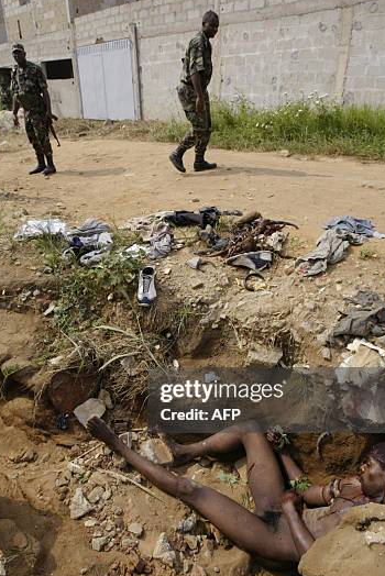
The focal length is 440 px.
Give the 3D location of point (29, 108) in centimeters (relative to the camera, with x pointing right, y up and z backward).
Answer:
(-200, 221, -540)

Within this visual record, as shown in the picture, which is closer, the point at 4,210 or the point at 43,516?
the point at 43,516

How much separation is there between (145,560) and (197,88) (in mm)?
4259

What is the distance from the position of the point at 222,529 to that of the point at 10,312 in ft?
5.94

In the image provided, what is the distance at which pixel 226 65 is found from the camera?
27.1ft

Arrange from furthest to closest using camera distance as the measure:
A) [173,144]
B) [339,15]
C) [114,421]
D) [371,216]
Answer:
[173,144], [339,15], [371,216], [114,421]

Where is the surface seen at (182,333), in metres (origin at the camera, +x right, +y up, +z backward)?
(-0.06, -0.28, -2.69)

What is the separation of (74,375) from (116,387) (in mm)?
257

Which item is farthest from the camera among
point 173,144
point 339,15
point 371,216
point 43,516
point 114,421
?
point 173,144

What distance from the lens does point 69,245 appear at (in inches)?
123

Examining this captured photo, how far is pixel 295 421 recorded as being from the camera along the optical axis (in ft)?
7.91

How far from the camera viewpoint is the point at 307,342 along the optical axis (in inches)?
96.2

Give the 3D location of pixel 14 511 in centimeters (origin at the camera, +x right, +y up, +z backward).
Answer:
(-83, -105, -206)

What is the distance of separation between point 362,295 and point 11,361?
6.91ft

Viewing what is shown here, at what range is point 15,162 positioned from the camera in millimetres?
7225

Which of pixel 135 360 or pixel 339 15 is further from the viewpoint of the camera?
pixel 339 15

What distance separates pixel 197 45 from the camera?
4519 millimetres

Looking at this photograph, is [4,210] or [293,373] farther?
[4,210]

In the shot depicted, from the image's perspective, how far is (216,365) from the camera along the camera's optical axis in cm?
264

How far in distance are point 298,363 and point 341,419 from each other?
0.37 metres

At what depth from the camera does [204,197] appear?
426cm

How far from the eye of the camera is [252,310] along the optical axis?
2610mm

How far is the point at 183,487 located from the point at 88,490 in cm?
49
